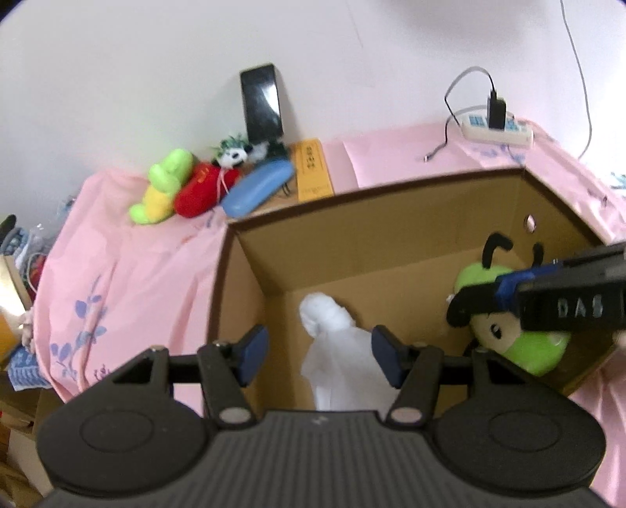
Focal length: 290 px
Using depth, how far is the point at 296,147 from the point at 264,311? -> ~0.407 meters
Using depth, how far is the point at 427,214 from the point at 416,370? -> ~0.216 meters
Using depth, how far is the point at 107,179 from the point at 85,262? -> ~0.227 meters
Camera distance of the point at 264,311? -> ~0.295 meters
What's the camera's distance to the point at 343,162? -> ~0.511 meters
